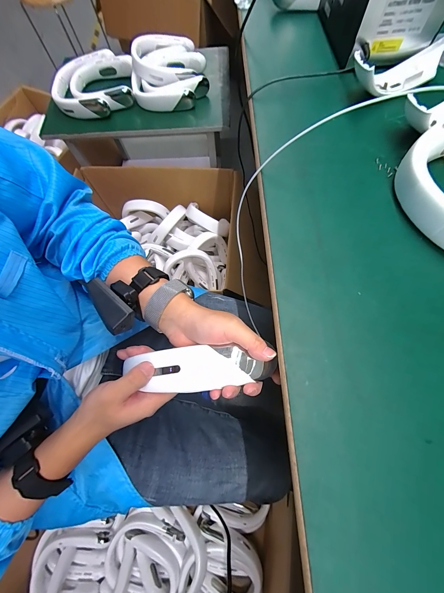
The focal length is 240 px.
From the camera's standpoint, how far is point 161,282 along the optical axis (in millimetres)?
312

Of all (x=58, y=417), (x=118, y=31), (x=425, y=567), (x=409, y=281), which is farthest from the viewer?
(x=118, y=31)

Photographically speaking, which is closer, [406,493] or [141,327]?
[406,493]

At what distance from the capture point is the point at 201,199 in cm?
96.2

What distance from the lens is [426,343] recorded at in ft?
0.82

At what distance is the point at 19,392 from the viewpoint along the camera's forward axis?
0.26m

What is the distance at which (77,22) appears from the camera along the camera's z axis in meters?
1.44

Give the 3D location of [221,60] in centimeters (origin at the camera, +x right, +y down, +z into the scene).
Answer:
(-0.2, -81.7, 85.0)

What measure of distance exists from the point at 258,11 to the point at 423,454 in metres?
0.75

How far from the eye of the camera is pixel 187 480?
385mm

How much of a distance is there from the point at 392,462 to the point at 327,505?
0.07m

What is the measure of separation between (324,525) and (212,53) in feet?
4.04

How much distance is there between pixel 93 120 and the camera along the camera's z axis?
0.77 meters

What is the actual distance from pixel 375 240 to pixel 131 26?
1963mm

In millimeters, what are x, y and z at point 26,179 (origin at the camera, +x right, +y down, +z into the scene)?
(-224, -134, 280)

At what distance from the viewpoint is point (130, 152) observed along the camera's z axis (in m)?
1.30

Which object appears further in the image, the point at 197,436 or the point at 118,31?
the point at 118,31

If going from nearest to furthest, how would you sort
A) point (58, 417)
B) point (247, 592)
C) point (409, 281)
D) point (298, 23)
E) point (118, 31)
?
point (409, 281)
point (58, 417)
point (298, 23)
point (247, 592)
point (118, 31)

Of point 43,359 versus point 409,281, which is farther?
point 409,281

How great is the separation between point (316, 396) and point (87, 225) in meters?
0.34

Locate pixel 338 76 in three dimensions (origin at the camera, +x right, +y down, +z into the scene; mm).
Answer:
(182, -341, 382)

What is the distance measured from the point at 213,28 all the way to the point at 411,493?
1823 mm

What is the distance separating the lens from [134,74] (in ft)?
2.52
